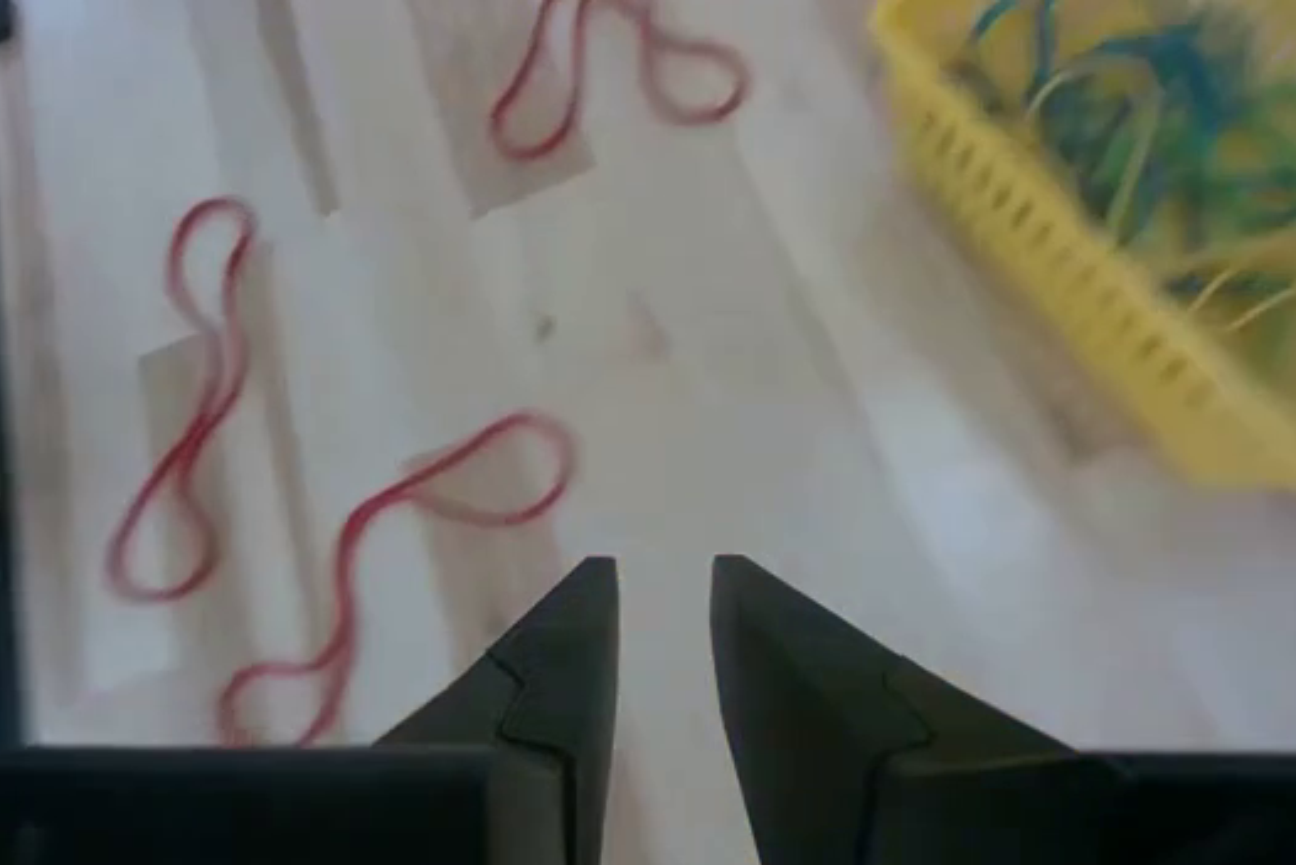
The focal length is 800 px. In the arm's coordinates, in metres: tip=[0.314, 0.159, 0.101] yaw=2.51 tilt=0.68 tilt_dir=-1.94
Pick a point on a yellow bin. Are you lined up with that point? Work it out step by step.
Yellow bin: at (1252, 430)
Where the gripper would land if lowered straight down: (718, 639)
Error right in the image ≈ 0.111 m
Error up in the image ≈ 0.036 m
Image right, in the arm's axes = (cos(yaw), sin(yaw)) = (cos(2.51), sin(2.51)) = (-0.807, 0.590)
Image up, in the arm's axes = (-sin(yaw), cos(yaw)) = (-0.590, -0.807)
Move = error right × image right + error up × image up = 0.111 × (-0.807, 0.590) + 0.036 × (-0.590, -0.807) = (-0.111, 0.036) m
Goal = tip + move = (0.314, 0.159) + (-0.111, 0.036) = (0.203, 0.195) m
Length of the move = √((-0.111)² + 0.036²) = 0.117 m
Lined up (within 0.02 m)? 0.117 ≥ 0.02, so no
